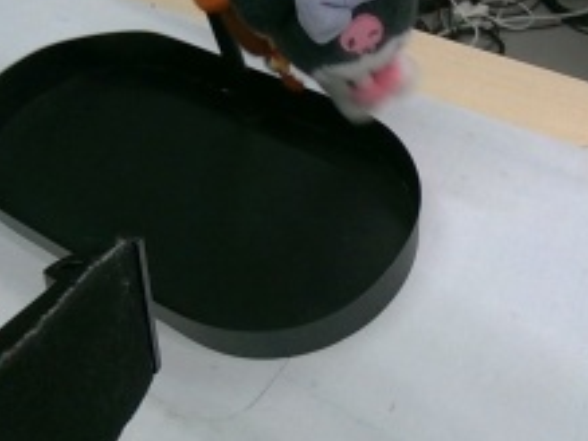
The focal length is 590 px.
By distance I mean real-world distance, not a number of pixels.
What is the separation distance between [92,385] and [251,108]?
31.3 centimetres

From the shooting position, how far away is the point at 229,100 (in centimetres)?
38.6

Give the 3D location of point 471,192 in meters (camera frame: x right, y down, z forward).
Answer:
(0.101, -0.016, 0.324)

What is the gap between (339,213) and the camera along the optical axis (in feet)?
1.06

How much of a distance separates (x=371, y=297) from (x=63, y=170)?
22.1cm

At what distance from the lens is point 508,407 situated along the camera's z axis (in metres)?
0.25

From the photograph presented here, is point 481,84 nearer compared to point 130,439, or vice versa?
point 130,439

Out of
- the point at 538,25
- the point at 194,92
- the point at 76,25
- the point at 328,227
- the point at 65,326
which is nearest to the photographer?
the point at 65,326

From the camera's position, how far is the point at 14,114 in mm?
422

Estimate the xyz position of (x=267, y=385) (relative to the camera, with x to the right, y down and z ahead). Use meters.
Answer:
(-0.012, 0.077, 0.274)

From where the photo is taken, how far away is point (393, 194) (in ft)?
1.05

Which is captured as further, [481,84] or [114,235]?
[481,84]

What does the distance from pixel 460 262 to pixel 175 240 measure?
15.5 centimetres

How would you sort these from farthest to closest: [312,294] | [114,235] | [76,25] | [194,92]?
[76,25], [194,92], [114,235], [312,294]

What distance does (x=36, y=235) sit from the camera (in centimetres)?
32.1

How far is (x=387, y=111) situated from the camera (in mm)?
374

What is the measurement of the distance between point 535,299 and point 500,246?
0.116 feet

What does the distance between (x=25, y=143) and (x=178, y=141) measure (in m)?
0.10

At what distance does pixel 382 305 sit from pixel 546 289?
0.08 metres

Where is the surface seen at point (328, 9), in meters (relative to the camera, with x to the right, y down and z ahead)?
(0.015, -0.085, 0.238)

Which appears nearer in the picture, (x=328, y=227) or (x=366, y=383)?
(x=366, y=383)

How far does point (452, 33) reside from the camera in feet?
4.58

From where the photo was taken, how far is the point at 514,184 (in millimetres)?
323
